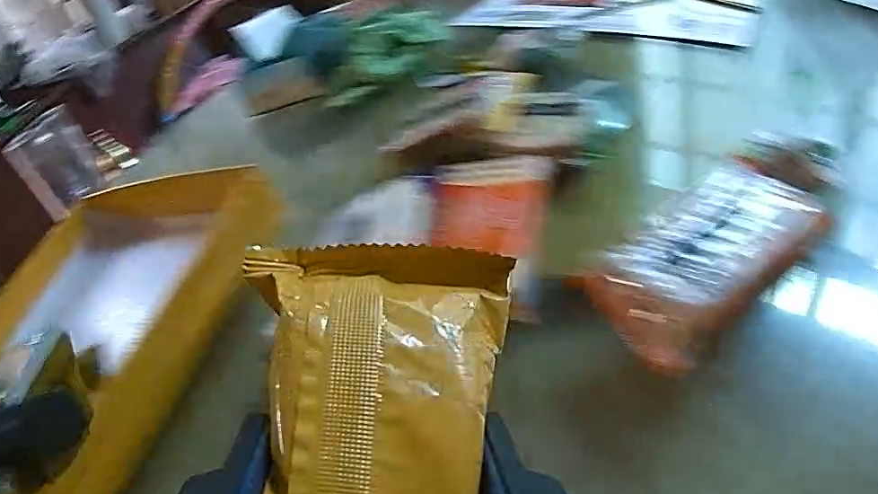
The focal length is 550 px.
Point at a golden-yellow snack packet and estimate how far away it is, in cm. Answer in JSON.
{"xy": [386, 336], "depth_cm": 11.5}
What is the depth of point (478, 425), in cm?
10.5
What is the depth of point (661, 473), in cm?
19.6
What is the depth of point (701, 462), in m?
0.191
